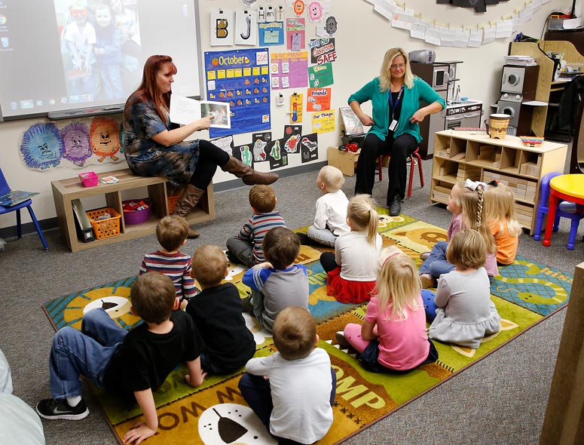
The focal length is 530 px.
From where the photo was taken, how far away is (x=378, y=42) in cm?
558

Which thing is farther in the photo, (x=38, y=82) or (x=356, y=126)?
(x=356, y=126)

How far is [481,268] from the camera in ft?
8.18

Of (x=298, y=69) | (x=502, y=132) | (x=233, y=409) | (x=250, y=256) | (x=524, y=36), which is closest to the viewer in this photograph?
(x=233, y=409)

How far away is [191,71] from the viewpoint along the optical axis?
4382mm

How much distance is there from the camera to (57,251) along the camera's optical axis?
3697 millimetres

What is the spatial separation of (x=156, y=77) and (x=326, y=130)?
6.92 ft

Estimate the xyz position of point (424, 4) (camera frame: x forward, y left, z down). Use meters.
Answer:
(5.86, -1.46, -2.41)

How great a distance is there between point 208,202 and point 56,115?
125 centimetres

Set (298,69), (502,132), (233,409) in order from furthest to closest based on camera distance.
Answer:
(298,69)
(502,132)
(233,409)

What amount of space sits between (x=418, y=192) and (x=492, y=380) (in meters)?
2.71

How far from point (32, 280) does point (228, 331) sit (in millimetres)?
1715

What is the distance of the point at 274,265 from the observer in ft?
7.99

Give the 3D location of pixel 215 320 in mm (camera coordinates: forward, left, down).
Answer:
(2190, 317, 405)

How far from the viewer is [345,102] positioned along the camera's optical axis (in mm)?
5523

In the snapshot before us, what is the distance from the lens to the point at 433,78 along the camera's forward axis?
5586 millimetres

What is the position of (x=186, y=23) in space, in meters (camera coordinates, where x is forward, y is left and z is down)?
(4.26, 0.84, -1.59)

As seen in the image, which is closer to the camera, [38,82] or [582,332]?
[582,332]

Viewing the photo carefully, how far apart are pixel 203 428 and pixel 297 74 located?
3.75 m

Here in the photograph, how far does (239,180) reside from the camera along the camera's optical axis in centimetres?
496

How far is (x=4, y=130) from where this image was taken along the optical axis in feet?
12.2

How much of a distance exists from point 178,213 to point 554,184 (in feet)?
8.69
